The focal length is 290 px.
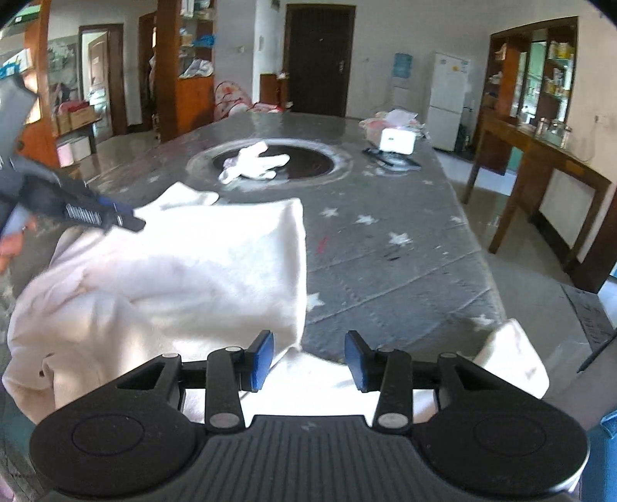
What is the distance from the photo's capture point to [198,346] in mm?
182

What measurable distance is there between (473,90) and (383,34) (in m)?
1.476

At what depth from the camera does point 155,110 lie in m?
3.073

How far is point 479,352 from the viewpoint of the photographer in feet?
0.624

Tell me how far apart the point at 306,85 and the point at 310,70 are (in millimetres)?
250

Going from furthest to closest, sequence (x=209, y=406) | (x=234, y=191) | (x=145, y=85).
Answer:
(x=145, y=85), (x=234, y=191), (x=209, y=406)

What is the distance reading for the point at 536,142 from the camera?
1.063 meters

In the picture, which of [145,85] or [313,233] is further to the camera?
[145,85]

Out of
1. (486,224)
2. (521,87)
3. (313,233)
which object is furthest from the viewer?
(521,87)

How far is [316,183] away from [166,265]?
26.4 cm

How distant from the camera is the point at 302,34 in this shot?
3120 mm

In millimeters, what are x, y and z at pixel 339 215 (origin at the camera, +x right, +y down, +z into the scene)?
(37, -66, 346)

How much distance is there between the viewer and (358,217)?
0.345m

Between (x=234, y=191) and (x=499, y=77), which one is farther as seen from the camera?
(x=499, y=77)

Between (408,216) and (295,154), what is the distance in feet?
0.945

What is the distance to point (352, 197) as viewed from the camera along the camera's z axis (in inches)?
15.42

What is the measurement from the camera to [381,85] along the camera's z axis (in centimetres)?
331.4

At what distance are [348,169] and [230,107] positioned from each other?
3.369 m

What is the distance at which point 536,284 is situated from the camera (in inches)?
51.59

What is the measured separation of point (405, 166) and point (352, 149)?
0.137m

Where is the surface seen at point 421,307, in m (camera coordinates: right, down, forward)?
(0.096, 0.032, 0.231)

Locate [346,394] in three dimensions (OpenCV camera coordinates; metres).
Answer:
(0.023, 0.076, 0.163)

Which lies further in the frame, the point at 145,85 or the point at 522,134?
the point at 145,85
